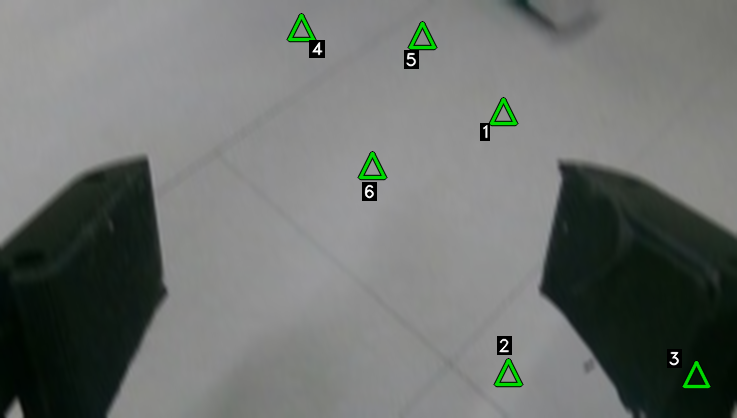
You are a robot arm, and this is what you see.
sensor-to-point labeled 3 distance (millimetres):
80
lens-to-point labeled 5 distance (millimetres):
210
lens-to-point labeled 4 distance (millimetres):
207
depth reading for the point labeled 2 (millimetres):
144
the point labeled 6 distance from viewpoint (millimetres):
176
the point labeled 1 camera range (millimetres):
193
